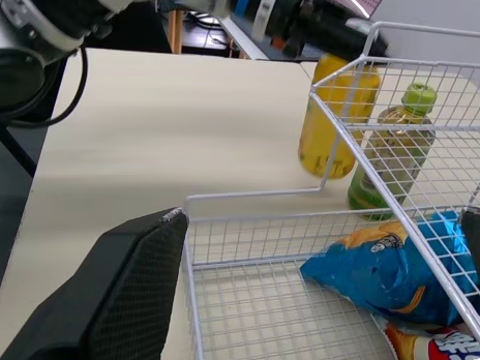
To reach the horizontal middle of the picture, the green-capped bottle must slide left.
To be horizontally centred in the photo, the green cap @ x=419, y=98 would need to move left.
